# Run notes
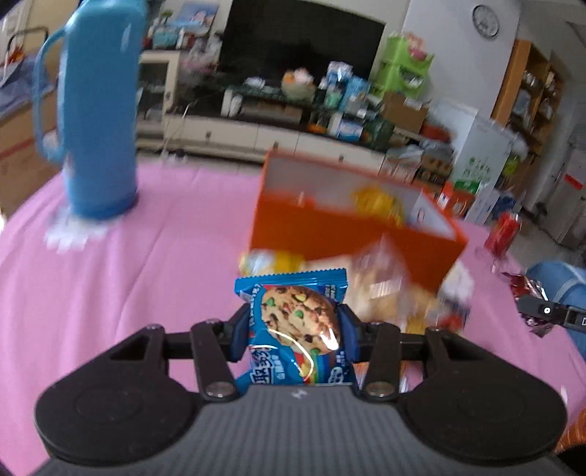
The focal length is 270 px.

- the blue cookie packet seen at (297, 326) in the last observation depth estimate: 0.125 m
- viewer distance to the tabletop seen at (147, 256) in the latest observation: 0.294 m
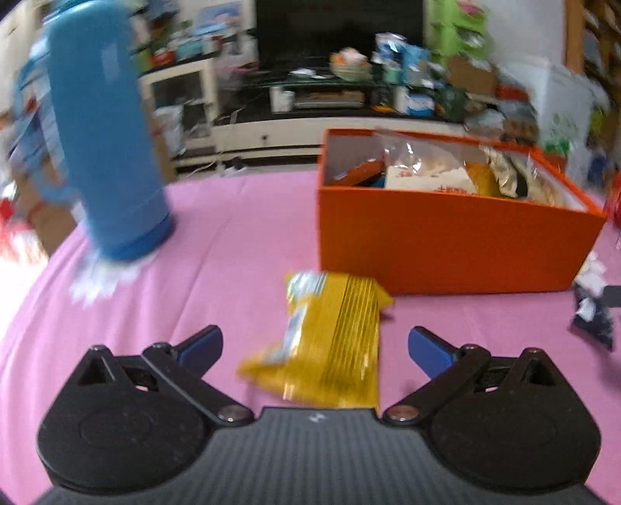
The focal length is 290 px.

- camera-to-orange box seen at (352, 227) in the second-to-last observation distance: 0.293 m
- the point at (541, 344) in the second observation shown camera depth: 0.191 m
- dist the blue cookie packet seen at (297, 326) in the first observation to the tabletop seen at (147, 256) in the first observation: 0.253 m
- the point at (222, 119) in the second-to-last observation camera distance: 1.385 m
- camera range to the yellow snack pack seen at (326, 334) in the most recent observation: 0.176 m
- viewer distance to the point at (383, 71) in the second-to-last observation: 1.649 m
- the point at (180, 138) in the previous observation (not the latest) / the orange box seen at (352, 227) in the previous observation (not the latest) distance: 1.478 m
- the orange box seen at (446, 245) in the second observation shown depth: 0.204 m
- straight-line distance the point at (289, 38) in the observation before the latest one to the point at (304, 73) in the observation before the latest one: 0.340 m
